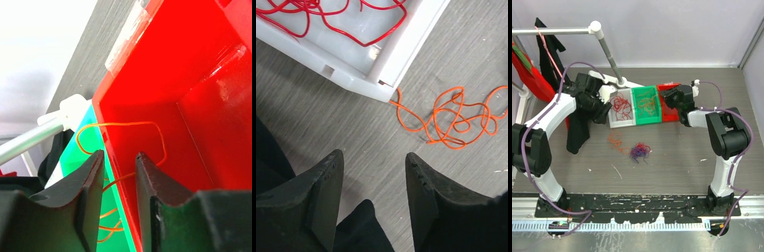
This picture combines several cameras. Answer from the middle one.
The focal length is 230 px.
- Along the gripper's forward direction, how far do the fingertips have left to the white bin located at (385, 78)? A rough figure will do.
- About 0.07 meters
